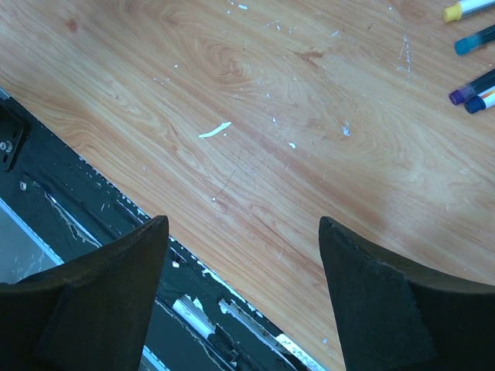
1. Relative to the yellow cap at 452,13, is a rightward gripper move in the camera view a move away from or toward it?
Toward
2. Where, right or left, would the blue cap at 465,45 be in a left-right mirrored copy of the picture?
Left
